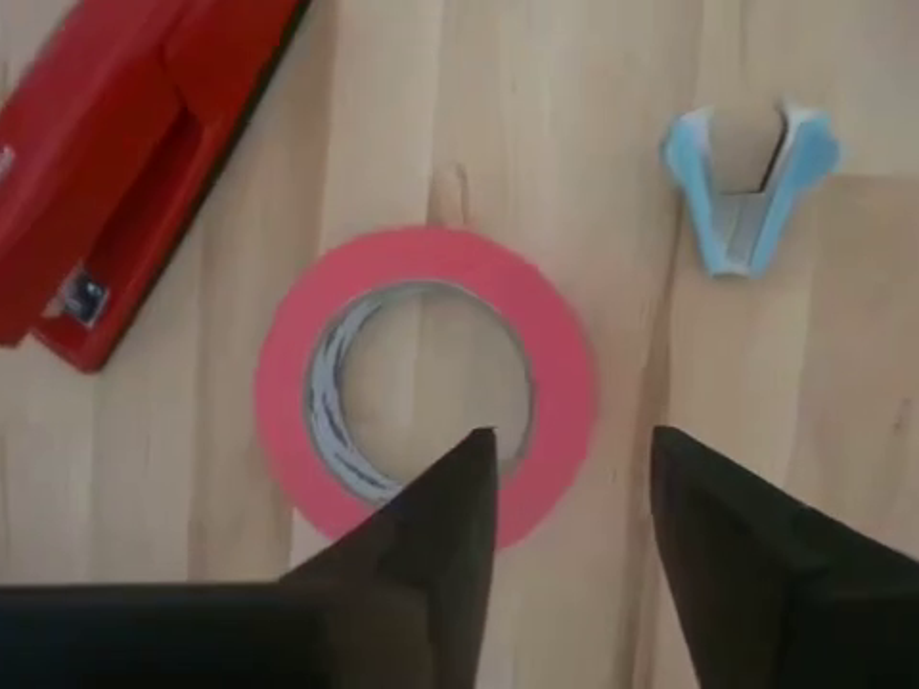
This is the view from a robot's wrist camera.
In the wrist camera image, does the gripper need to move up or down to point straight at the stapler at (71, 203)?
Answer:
up
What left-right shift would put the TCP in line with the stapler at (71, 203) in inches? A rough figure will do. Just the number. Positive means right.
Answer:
-6
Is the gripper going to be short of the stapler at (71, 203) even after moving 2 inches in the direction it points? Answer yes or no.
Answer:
Yes.
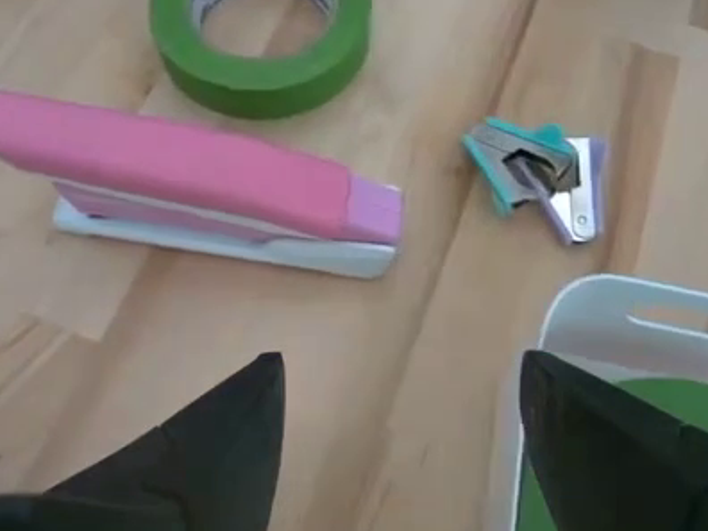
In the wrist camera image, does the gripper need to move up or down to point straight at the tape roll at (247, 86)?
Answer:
up
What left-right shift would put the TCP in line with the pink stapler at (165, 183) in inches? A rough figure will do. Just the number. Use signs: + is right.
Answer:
-3
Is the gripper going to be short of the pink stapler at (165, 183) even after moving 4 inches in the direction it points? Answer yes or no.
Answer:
Yes.
